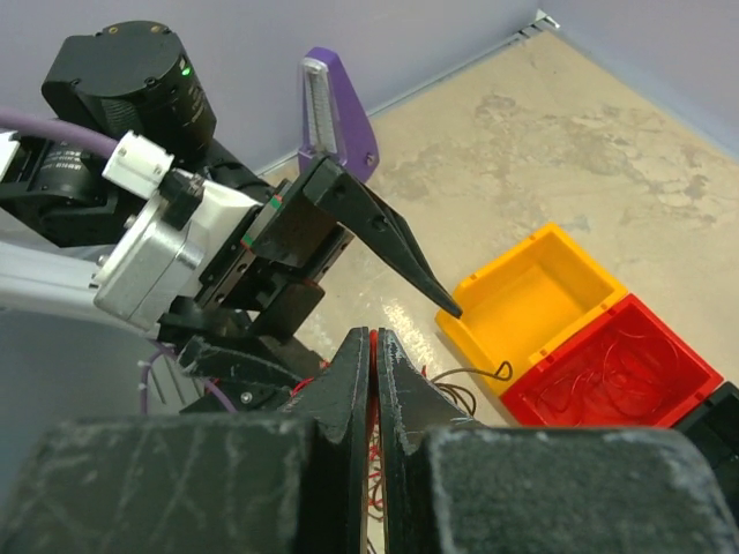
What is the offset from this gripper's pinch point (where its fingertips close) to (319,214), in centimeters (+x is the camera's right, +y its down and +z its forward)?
(-2.9, -5.4, 8.6)

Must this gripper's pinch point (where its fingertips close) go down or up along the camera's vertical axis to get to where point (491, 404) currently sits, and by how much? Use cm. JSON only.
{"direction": "down", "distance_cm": 12.3}

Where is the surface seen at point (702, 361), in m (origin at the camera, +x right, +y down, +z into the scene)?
(0.326, 0.078, 0.452)

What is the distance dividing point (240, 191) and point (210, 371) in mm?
101

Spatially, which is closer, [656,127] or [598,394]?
[598,394]

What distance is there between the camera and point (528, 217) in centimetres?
64.3

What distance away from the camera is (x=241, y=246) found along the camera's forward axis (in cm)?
22.2

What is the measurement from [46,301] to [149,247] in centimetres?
32.8

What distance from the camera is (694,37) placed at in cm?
64.6

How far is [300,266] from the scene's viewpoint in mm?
252

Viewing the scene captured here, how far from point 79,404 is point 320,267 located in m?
0.489

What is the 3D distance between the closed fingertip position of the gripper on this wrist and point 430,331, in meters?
0.439

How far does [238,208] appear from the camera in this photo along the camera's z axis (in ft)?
0.691

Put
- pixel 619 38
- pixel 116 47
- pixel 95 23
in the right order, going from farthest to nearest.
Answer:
pixel 619 38
pixel 95 23
pixel 116 47

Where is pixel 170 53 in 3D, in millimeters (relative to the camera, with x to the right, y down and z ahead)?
(-98, -108, 211)

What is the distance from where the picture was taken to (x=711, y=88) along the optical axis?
658 millimetres

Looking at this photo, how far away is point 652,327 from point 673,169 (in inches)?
12.20

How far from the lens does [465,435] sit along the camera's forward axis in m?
0.033

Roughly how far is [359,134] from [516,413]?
422mm

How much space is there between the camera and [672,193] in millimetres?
635

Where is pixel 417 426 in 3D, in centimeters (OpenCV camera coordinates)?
(0.6, 2.3, 7.3)

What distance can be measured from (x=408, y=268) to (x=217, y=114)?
1.789 ft

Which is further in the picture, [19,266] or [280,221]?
[19,266]

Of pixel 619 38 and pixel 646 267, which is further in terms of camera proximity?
pixel 619 38

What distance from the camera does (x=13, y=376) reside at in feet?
1.986

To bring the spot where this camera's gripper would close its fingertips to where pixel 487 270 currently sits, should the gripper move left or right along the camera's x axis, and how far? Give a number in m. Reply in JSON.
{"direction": "right", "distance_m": 0.127}

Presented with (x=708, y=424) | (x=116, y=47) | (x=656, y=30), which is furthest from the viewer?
(x=656, y=30)
